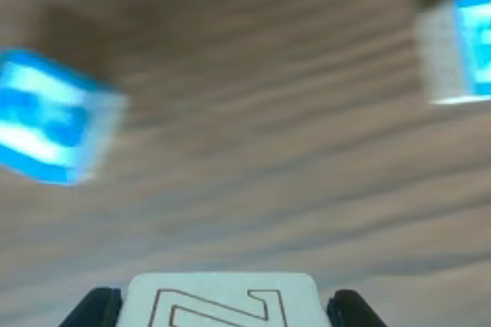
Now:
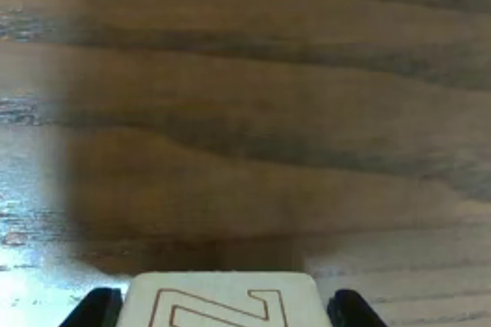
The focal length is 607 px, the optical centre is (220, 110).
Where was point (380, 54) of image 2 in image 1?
[475, 199]
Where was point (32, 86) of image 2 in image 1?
[314, 271]
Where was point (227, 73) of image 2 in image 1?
[405, 233]
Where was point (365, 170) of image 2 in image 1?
out of view
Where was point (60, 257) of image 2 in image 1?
out of view
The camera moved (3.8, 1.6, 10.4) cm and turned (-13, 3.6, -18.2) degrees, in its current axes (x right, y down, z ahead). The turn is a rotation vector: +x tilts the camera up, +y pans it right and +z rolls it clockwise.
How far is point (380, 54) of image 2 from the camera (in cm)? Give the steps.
In image 1: (475, 199)
Lens distortion: small
Without the rotation = (475, 199) rotated by (13, -3.6, 18.2) degrees = (410, 128)
Shift in y = 128 - 54 = 74 px
Pixels from centre = 128 - 110 = 18 px
Depth = (focal length * move down - pixels from centre * move ahead) / shift = (607 * 1.6 - 18 * 10.4) / 74 = (971.2 - 187.2) / 74 = 784 / 74 = 10.6 cm
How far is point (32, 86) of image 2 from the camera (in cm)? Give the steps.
In image 1: (314, 271)
Lens distortion: small
Without the rotation = (314, 271) rotated by (13, -3.6, 18.2) degrees = (242, 146)
Shift in x = 242 - 32 = 210 px
Pixels from centre = 242 - 220 = 22 px
Depth = (focal length * move right - pixels from centre * move ahead) / shift = (607 * 3.8 - 22 * 10.4) / 210 = (2306.6 - 228.8) / 210 = 2077.8 / 210 = 9.9 cm
